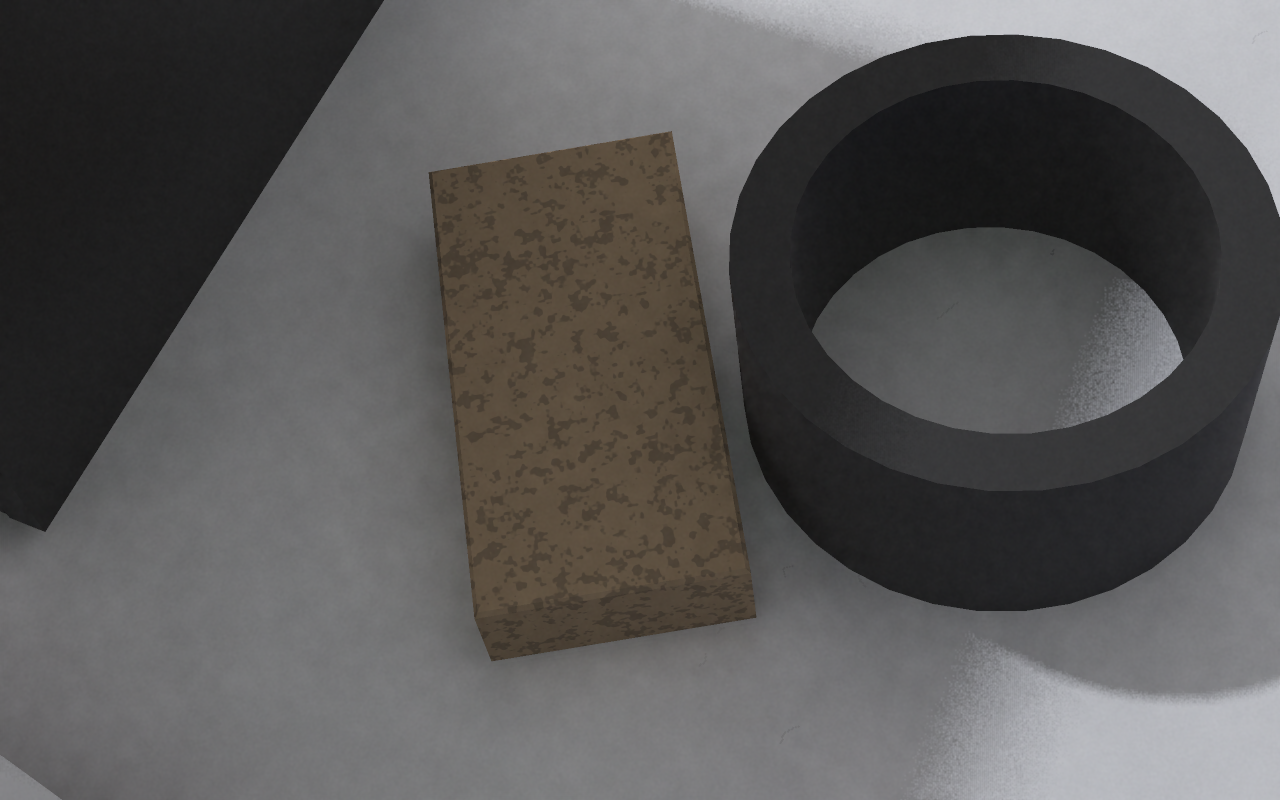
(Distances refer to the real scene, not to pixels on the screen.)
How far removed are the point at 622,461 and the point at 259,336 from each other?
0.306 feet

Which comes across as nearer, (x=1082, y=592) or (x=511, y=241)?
(x=1082, y=592)

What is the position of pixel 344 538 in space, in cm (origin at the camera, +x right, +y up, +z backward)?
(-5.8, -2.7, -41.7)

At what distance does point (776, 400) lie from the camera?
373mm

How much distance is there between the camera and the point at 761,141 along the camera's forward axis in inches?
17.94

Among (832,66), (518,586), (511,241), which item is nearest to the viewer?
(518,586)

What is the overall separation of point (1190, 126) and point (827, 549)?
103 mm

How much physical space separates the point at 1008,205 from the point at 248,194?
161mm

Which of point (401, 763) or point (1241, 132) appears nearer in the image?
point (401, 763)

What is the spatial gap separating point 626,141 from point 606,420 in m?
0.065

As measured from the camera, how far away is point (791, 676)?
1.290ft

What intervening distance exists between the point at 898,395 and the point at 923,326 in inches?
0.66

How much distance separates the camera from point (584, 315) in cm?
41.3

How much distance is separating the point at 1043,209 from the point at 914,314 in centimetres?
3.4

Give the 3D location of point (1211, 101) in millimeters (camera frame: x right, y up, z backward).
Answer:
(121, 63, -449)

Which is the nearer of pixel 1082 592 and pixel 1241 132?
pixel 1082 592

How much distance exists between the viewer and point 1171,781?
376 mm

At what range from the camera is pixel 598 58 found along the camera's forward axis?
0.472m

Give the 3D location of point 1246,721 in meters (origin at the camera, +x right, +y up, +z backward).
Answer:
(0.108, -0.057, -0.380)

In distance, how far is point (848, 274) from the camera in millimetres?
434

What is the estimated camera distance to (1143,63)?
1.496 feet

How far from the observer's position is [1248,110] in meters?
0.447

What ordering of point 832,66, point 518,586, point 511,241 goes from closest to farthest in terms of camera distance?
point 518,586, point 511,241, point 832,66
